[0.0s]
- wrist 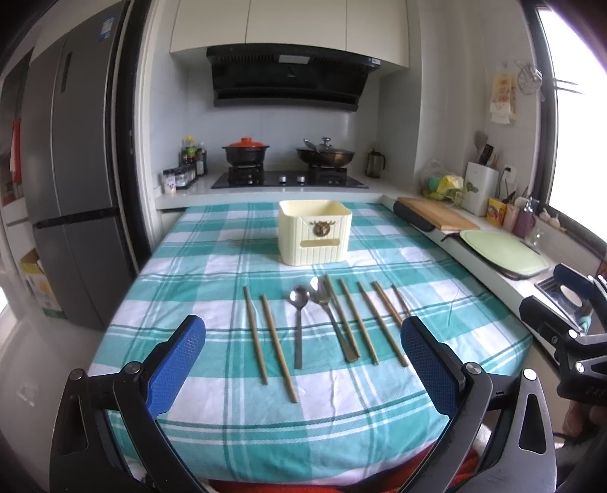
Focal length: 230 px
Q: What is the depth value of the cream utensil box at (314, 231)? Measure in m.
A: 0.521 m
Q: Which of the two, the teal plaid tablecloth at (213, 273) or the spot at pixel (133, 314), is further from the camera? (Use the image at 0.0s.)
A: the teal plaid tablecloth at (213, 273)
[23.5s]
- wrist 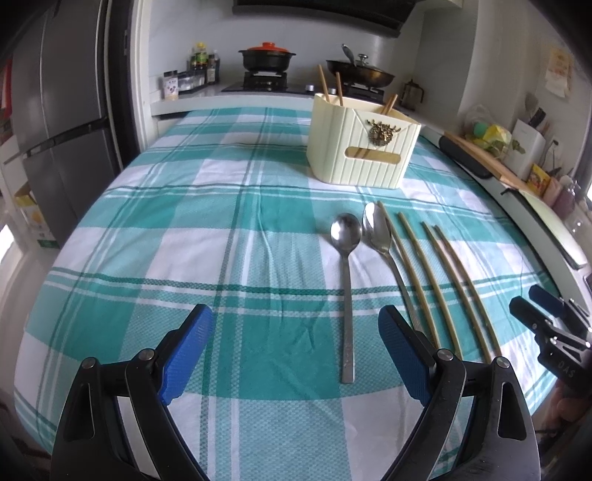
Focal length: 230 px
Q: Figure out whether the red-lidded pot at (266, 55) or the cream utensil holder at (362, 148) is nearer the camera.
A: the cream utensil holder
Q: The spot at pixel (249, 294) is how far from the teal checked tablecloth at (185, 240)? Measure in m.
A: 0.099 m
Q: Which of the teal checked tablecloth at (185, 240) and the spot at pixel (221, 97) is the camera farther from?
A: the spot at pixel (221, 97)
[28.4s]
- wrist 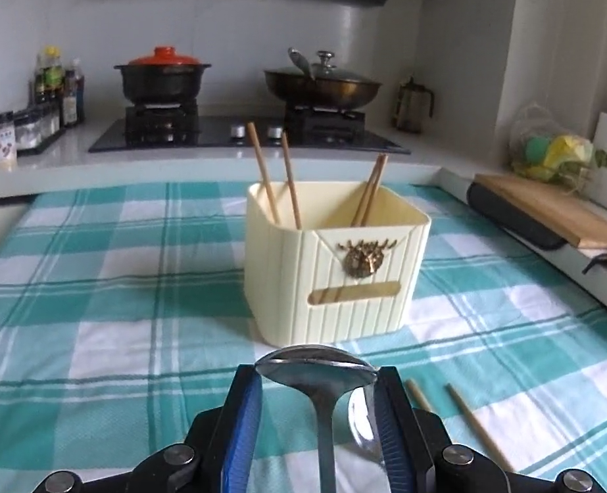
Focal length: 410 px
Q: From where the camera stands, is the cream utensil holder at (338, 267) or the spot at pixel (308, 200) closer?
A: the cream utensil holder at (338, 267)
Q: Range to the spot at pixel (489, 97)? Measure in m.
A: 1.003 m
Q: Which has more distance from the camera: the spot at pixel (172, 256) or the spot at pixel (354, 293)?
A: the spot at pixel (172, 256)
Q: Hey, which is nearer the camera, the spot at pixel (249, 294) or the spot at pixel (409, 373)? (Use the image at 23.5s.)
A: the spot at pixel (409, 373)
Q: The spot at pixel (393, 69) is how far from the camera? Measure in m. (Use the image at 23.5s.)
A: 0.955 m
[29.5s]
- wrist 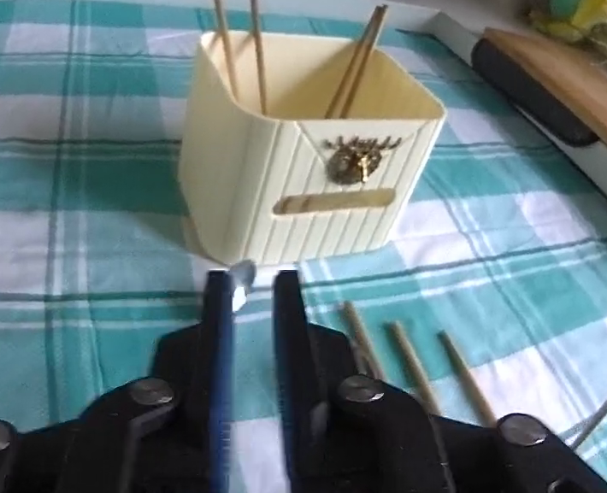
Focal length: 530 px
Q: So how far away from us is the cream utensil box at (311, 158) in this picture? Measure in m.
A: 0.320 m
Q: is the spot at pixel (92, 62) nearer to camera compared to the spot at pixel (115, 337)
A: no
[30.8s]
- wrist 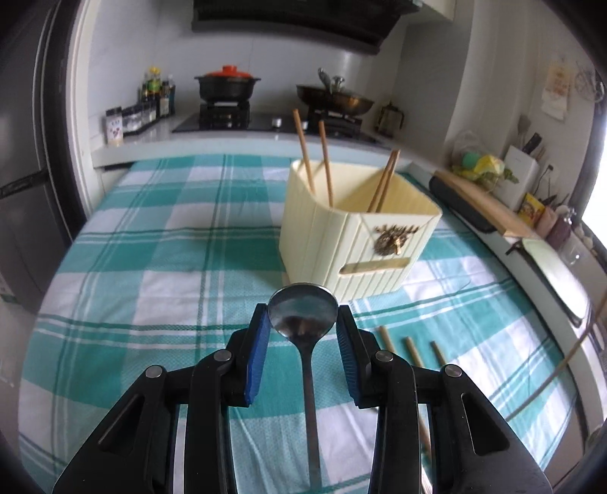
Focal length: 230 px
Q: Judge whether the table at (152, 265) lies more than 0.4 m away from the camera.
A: no
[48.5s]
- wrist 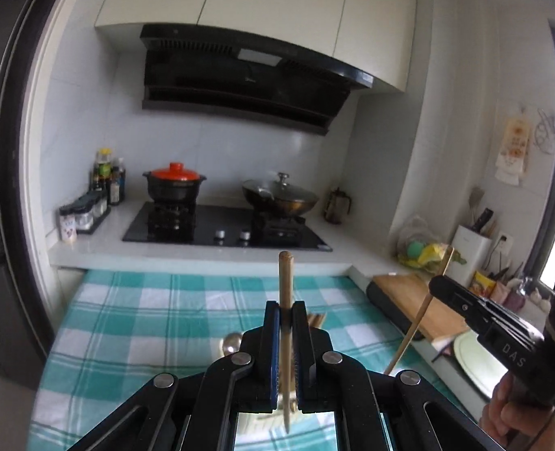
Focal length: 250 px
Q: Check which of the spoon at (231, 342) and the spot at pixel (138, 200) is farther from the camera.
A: the spot at pixel (138, 200)
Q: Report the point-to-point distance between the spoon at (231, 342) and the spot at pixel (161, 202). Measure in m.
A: 0.678 m
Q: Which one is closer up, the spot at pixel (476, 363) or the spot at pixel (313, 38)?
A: the spot at pixel (476, 363)
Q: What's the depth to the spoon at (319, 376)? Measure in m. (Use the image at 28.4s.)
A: 0.121 m
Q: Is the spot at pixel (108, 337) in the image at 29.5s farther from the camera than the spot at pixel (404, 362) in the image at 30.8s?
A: yes
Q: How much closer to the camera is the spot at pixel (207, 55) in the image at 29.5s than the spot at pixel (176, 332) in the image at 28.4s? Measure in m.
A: 0.052 m
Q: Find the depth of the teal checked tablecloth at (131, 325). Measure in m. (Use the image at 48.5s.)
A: 0.462 m
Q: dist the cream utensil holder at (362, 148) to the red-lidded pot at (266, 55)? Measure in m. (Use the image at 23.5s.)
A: 0.755 m
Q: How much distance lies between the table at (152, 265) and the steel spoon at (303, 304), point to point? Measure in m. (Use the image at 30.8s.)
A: 0.245 m
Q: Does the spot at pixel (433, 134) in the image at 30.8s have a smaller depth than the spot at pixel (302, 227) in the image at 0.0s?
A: no
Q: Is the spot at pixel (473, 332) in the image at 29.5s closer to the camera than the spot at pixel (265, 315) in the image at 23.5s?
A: no
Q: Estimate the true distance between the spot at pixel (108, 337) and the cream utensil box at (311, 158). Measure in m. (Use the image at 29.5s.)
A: 0.166 m
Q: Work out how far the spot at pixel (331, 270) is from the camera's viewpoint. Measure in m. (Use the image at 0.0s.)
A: 0.546 m
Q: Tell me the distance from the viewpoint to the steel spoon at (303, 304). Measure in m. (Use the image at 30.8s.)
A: 0.116 m
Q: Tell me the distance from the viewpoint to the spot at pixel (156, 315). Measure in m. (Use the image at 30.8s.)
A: 0.213 m
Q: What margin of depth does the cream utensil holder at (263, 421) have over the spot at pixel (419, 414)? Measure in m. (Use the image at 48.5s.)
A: 0.247 m
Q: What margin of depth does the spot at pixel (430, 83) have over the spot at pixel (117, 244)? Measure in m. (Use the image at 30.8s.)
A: 0.472 m
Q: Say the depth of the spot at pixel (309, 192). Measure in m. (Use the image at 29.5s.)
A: 0.343 m
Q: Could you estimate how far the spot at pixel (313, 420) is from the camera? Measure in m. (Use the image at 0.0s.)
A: 0.231 m
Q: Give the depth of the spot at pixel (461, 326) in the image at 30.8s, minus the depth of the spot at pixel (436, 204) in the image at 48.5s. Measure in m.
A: -0.676 m
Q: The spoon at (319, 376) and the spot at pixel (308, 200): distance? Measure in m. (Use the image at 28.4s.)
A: 0.343 m
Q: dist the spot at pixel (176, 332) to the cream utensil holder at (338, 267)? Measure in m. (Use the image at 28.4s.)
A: 0.172 m
